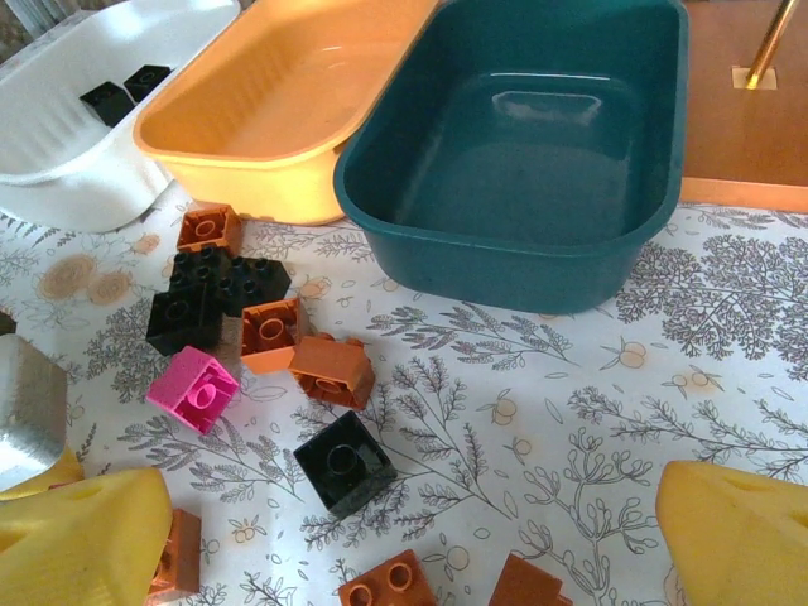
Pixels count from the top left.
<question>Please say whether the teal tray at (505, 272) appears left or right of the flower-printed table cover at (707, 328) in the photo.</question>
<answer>left</answer>
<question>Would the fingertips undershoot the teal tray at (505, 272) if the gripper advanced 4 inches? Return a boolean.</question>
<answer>true</answer>
